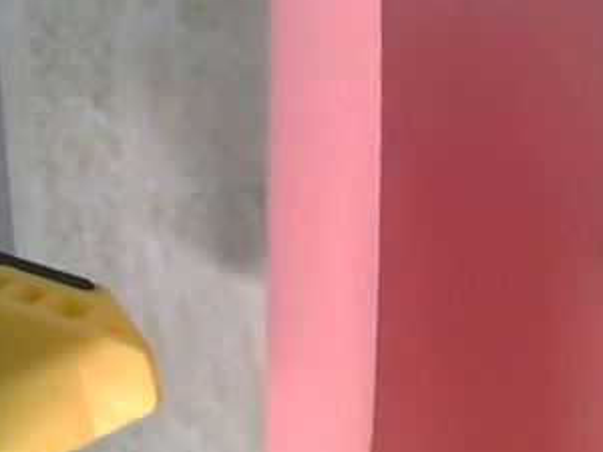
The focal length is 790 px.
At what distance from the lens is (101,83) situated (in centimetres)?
36.8

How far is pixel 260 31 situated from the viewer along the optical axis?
0.220 meters

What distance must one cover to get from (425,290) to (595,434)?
0.049 metres

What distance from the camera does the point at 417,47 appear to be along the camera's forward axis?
15.9cm

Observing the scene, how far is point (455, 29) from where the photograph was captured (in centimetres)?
14.8

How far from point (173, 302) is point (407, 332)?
154 mm

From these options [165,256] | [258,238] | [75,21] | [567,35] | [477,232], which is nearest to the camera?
[567,35]

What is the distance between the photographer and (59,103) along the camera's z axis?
445 millimetres

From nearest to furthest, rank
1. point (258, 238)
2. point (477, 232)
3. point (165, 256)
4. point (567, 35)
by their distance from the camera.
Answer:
1. point (567, 35)
2. point (477, 232)
3. point (258, 238)
4. point (165, 256)

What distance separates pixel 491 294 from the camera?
14.7 centimetres

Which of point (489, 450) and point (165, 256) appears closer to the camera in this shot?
point (489, 450)

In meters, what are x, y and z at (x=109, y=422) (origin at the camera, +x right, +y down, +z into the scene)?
(-0.042, 0.043, 0.177)

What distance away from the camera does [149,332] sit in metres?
0.341

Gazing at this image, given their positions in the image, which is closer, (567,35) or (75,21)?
(567,35)

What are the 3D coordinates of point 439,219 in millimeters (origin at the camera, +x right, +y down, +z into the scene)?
(28, -1, 159)

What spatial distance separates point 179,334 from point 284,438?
0.087 m

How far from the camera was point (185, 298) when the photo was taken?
0.972 ft

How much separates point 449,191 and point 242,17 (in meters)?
0.103

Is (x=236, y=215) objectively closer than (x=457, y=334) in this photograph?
No

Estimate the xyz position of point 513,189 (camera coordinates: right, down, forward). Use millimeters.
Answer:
(38, -6, 139)

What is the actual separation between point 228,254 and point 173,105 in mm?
63

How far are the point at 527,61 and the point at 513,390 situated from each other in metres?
0.060

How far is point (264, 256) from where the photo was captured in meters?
0.232
